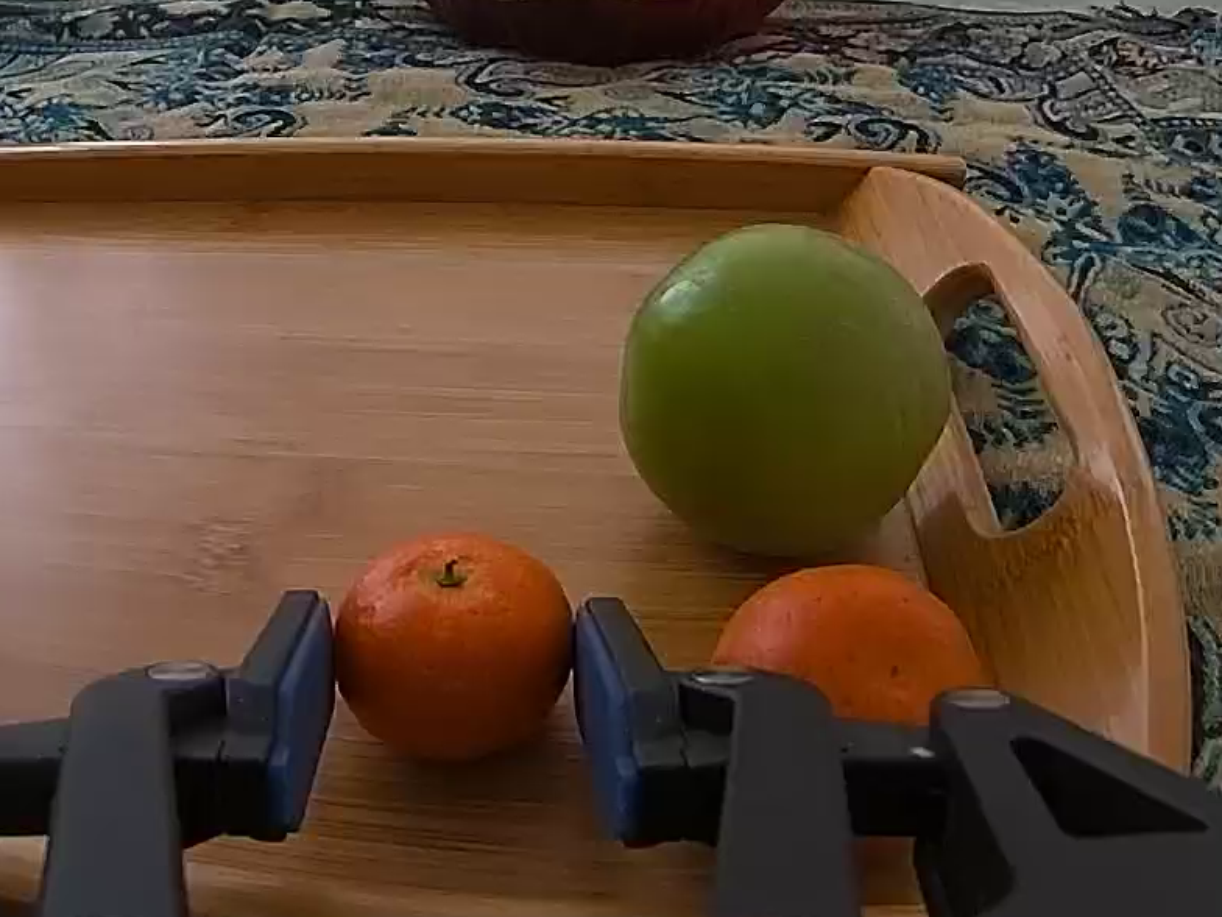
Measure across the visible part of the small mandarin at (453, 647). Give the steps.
Actual size ≈ 3.0 cm
Edges: (453, 534), (453, 763)
Size in the image = 763 - 534 = 229 px
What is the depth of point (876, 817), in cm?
8.4
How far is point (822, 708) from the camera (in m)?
0.089
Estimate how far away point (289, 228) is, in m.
0.335
